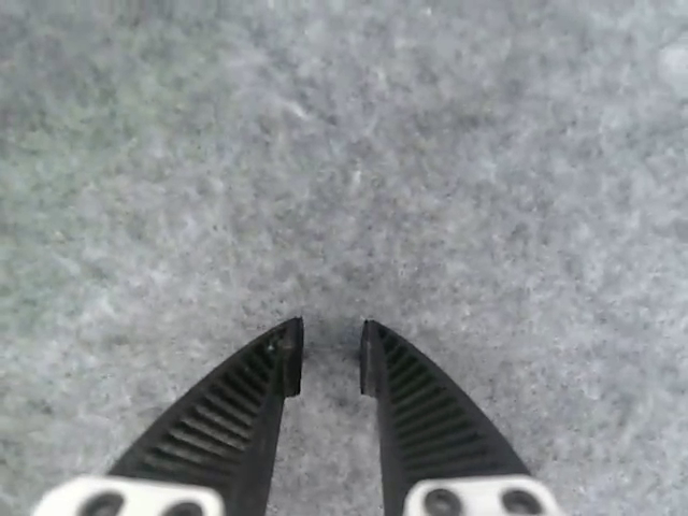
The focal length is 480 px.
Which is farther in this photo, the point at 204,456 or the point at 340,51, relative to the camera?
the point at 340,51

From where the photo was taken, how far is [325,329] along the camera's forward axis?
0.13 metres

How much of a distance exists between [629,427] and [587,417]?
0.50 inches

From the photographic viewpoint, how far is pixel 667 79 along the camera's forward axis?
123 mm

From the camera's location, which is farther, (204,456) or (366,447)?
(366,447)

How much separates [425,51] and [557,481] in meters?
0.12

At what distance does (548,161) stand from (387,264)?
0.05 m

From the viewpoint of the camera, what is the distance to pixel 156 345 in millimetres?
125

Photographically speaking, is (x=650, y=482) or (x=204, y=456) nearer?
(x=204, y=456)

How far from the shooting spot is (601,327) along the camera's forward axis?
0.13m

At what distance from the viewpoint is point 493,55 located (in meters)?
0.12

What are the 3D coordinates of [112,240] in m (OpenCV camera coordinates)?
(-0.060, -0.005, 0.121)

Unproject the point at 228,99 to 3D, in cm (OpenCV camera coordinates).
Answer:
(-3.0, -3.9, 11.7)

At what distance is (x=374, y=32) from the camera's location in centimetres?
11.7

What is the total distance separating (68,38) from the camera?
0.375 ft

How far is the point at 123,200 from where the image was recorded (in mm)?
119

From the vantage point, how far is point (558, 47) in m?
0.12

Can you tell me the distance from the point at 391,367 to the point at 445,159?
2.10 inches

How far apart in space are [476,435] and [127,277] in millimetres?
90

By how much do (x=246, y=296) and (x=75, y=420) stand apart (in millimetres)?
56

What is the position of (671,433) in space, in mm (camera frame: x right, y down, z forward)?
(89, 49, 136)
